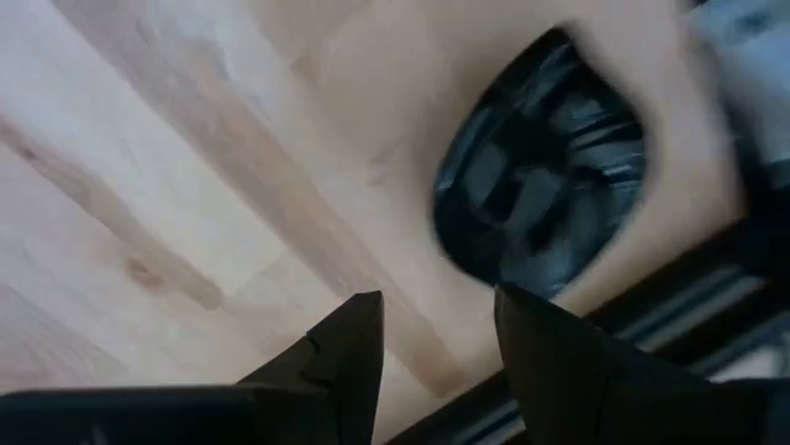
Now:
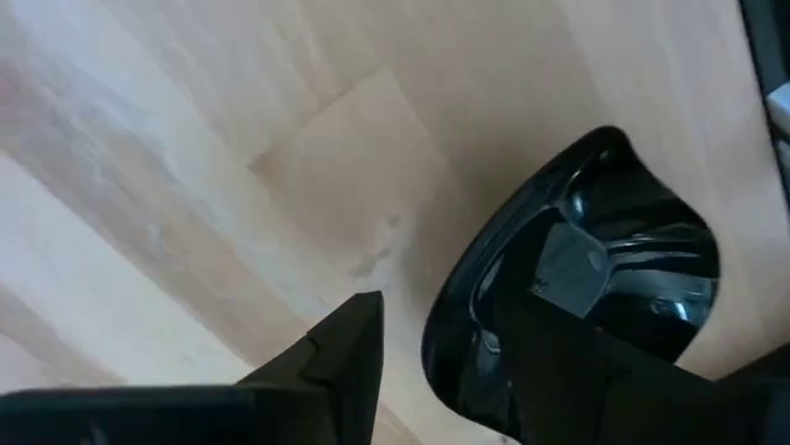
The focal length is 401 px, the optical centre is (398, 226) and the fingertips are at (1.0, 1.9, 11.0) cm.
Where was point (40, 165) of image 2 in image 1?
[126, 66]
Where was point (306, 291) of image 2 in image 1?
[332, 177]
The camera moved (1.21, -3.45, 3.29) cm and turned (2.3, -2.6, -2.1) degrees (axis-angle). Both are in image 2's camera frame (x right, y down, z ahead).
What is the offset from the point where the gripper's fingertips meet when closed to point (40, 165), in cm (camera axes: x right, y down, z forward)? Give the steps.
In image 1: (126, 66)
Lens distortion: small
Without the rotation = (126, 66) rotated by (-2.3, 2.6, 2.1) degrees = (161, 80)
Disparity in x = 161 − 40 = 121 px
Pixels from centre = 161 − 398 = -237 px
Depth = (focal length × move right − pixels from centre × move ahead) / disparity = (401 × 1.21 − (-237) × 3.29) / 121 = (485.21 − (-779.73)) / 121 = 1264.94 / 121 = 10.5 cm
Right of the camera = (x − centre x) × depth / focal length = (40 − 398) × 10.5 / 401 = -9.4 cm
Down from the camera = (y − centre y) × depth / focal length = (165 − 226) × 10.5 / 401 = -1.6 cm
From the fingertips = (right, down, depth) − fingertips = (-9.4, -1.6, 10.5) − (1.0, 1.9, 11.0) = (-10.4, -3.5, -0.5) cm
Would closing now pinch that exact spot? no
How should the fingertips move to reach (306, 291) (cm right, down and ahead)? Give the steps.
In image 1: (332, 177)
Lens distortion: small
Without the rotation = (332, 177) rotated by (-2.3, 2.6, 2.1) degrees = (352, 191)
Disparity in y = 191 − 291 = -100 px
Pixels from centre = 191 − 226 = -35 px
Depth = (focal length × move down − pixels from centre × move ahead) / disparity = (401 × (-3.45) − (-35) × 3.29) / (-100) = (-1383.45 − (-115.15)) / (-100) = -1268.3 / (-100) = 12.7 cm
Right of the camera = (x − centre x) × depth / focal length = (306 − 398) × 12.7 / 401 = -2.9 cm
Down from the camera = (y − centre y) × depth / focal length = (291 − 226) × 12.7 / 401 = 2.1 cm
From the fingertips = (right, down, depth) − fingertips = (-2.9, 2.1, 12.7) − (1.0, 1.9, 11.0) = (-3.9, 0.2, 1.7) cm
Would closing now pinch that exact spot? maybe
